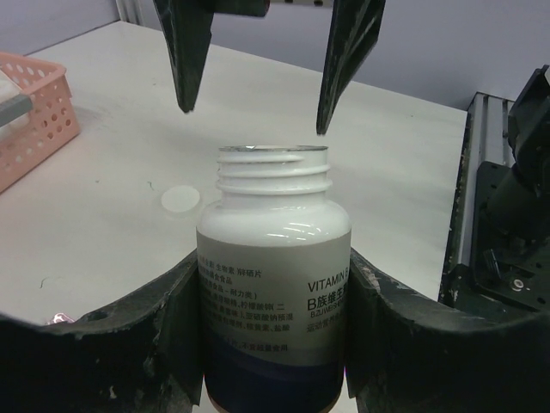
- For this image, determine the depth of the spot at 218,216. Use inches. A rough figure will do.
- About 4 inches
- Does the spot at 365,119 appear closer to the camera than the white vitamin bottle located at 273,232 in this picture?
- No
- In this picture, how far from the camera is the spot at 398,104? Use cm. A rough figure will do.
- About 52 centimeters
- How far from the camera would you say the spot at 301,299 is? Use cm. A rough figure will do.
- About 9 centimeters
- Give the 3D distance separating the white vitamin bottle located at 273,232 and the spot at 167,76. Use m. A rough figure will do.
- About 0.53 meters
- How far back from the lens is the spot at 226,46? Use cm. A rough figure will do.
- About 69 centimeters
